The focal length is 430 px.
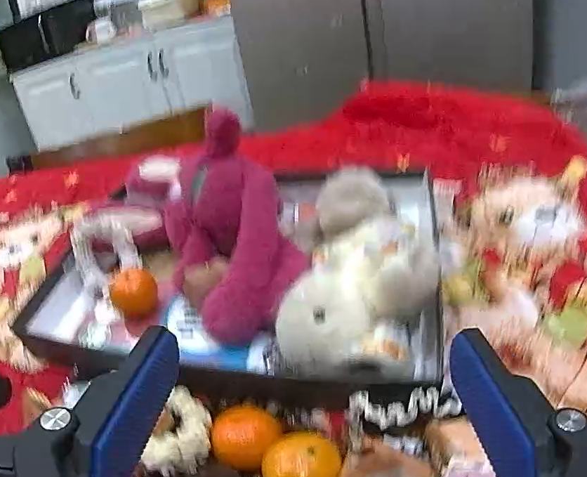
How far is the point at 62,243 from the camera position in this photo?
430mm

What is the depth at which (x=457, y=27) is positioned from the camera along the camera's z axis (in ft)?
3.45

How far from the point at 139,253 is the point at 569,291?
0.35m

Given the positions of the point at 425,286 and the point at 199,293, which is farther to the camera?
the point at 199,293

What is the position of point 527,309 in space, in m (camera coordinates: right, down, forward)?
(0.158, 0.050, 0.260)

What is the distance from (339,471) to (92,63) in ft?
6.41

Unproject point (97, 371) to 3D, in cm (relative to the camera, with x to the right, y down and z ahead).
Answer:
(-13.8, 9.5, 27.3)

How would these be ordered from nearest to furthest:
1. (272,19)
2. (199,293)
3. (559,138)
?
(199,293) → (559,138) → (272,19)

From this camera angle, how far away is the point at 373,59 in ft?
3.82

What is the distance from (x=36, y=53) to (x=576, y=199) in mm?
2158

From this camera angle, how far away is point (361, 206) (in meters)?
0.29

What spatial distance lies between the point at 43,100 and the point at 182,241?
1969 mm

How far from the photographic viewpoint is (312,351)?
221mm

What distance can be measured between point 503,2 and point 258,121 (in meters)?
0.84

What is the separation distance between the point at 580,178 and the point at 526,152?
0.250ft

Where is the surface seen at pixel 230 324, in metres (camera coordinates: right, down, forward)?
(-0.040, 0.055, 0.266)

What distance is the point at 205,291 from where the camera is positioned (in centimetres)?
29.1

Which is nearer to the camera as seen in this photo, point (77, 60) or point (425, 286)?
point (425, 286)

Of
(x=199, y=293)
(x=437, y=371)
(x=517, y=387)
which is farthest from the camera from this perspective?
(x=199, y=293)

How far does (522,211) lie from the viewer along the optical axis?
31.2 centimetres

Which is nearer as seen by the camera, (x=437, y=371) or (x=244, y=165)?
(x=437, y=371)

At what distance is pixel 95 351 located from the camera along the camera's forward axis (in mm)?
255

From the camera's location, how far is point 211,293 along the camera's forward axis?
0.920 ft
